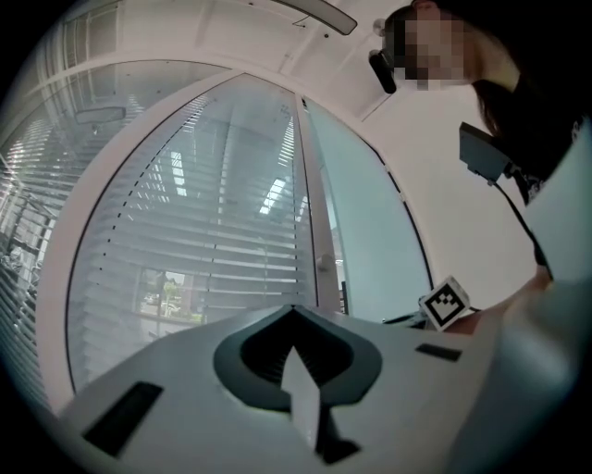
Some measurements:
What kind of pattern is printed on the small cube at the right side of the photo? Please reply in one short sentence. The cube bears a black-and-white square marker pattern.
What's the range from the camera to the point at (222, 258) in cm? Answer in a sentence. The image puts the point at (222, 258) at a depth of 20.1 cm.
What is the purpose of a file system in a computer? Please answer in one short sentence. A file system organizes how data is stored and retrieved on a storage device.
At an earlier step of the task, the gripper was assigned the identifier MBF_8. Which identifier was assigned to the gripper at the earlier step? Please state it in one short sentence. The gripper was assigned the identifier MBF_8.
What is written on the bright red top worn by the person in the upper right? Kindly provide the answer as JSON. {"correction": "The top worn by the person is not bright red; it is dark.", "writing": null}
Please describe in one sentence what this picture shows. The picture is a wide-angle view from a gripper device inside a room with glass panels and a pale wall, with a person whose face is pixelated at the upper right.
